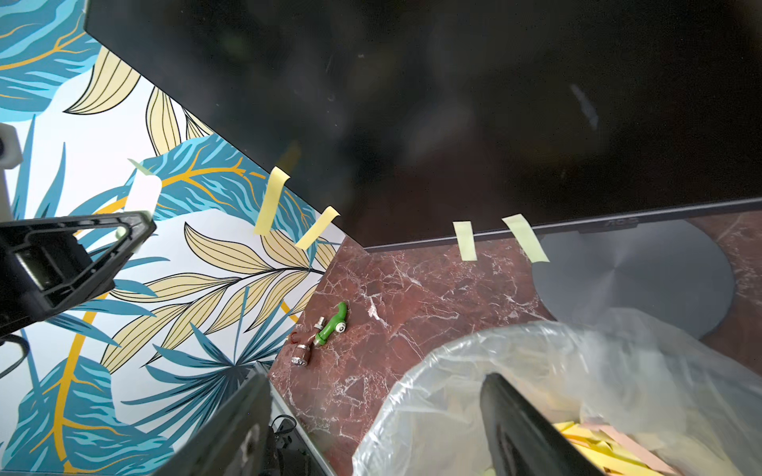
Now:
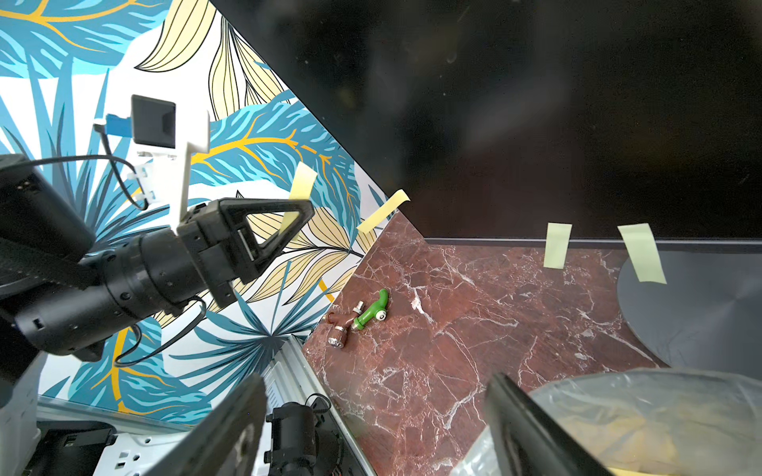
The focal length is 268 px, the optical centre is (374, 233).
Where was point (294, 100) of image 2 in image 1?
hidden
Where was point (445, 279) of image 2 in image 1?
[397, 284]
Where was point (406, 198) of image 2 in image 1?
[336, 213]
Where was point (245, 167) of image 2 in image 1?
[192, 198]
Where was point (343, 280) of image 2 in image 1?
[306, 299]
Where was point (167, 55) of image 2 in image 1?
[98, 97]
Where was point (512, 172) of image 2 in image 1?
[410, 183]
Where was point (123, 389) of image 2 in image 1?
[69, 447]
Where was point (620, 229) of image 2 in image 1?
[505, 220]
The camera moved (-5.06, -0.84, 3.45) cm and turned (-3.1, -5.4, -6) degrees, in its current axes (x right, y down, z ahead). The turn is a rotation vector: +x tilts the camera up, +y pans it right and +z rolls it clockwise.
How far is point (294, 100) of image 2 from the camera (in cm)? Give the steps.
Match in image 1: hidden, so can't triangulate
Depth ≈ 59.5 cm
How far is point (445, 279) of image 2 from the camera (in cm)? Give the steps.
Match in image 1: (397, 284)
Lens distortion: small
Without the rotation = (397, 284) rotated by (3.1, 5.4, 6) degrees = (418, 273)
Shift in x = 418 - 445 = -27 px
Pixels from centre = 418 - 374 = 44 px
Depth = (focal length · move right - pixels from centre · move ahead) / shift = (268 · (-5.06) - 44 · 3.45) / (-27) = (-1356.08 - 151.8) / (-27) = -1507.88 / (-27) = 55.8 cm
